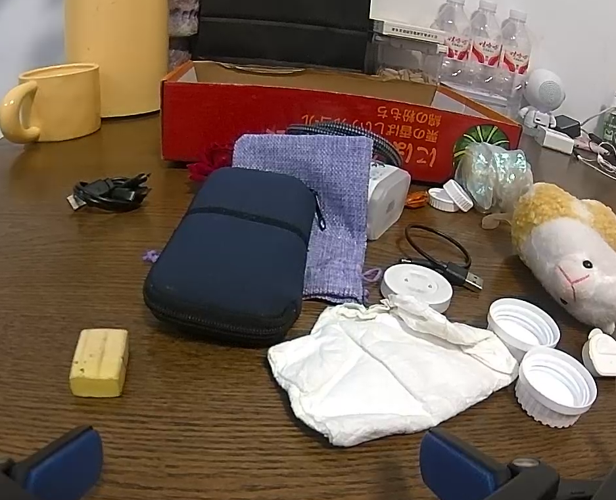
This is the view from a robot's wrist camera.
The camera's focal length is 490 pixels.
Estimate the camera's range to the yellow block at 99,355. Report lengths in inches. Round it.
7 inches
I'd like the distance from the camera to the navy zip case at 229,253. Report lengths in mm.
234 millimetres
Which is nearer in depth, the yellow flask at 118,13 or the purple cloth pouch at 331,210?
the purple cloth pouch
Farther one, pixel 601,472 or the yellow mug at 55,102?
the yellow mug at 55,102
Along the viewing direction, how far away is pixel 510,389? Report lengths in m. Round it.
0.22 metres
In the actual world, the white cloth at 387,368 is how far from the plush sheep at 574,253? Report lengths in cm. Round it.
15 centimetres
